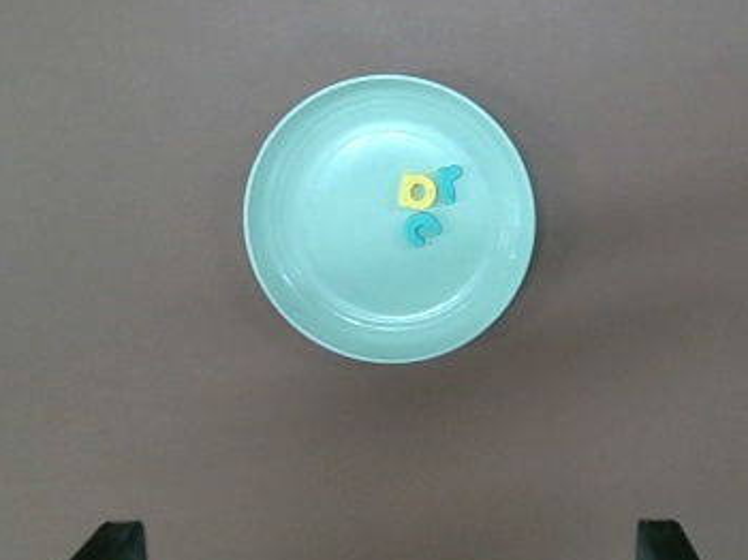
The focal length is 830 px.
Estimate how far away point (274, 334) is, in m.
0.603
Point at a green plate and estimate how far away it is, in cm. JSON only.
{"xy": [377, 289], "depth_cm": 58.9}
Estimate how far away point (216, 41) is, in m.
0.571
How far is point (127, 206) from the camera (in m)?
0.590
